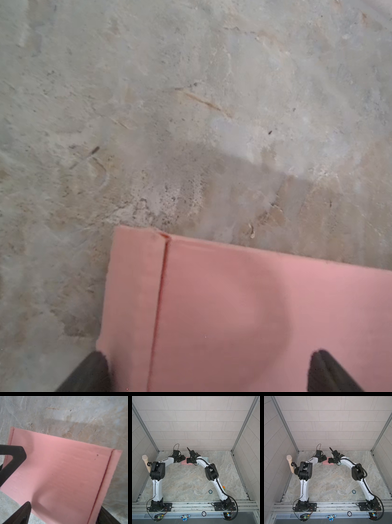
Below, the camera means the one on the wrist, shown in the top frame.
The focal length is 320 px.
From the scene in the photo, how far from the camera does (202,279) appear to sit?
0.09 meters

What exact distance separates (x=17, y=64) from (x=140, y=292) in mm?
90

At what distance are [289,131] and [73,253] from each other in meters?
0.12

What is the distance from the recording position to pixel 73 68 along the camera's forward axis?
124 mm

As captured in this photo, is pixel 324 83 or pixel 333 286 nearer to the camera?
pixel 333 286

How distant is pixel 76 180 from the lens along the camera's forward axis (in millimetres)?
123

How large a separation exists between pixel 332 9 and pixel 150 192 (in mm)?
171

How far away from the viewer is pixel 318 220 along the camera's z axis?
0.18 m

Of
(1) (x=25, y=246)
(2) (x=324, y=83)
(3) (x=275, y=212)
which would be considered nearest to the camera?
(1) (x=25, y=246)

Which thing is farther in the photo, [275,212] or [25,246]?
[275,212]

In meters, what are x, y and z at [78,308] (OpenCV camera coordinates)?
(-0.043, 0.039, 0.120)

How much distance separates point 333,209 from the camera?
18.8 centimetres

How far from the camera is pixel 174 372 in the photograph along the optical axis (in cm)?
8.6

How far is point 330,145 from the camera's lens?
0.19m

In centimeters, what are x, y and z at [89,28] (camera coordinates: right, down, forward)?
(-4.3, -6.4, 12.8)

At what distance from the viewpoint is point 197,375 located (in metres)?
0.09

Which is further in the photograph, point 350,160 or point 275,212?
point 350,160

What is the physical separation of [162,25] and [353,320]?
0.14 meters

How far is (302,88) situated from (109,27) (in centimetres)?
11.2

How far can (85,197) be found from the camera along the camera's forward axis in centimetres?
12.4

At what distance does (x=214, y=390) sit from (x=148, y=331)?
0.03m

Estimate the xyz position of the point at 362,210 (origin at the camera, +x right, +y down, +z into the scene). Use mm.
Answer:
(107, 9, 200)

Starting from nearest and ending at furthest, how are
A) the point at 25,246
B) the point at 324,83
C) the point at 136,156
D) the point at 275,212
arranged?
1. the point at 25,246
2. the point at 136,156
3. the point at 275,212
4. the point at 324,83
